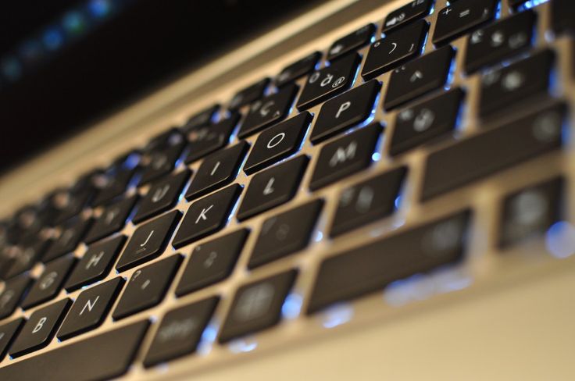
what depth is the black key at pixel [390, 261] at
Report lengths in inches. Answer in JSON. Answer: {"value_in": 5.3}
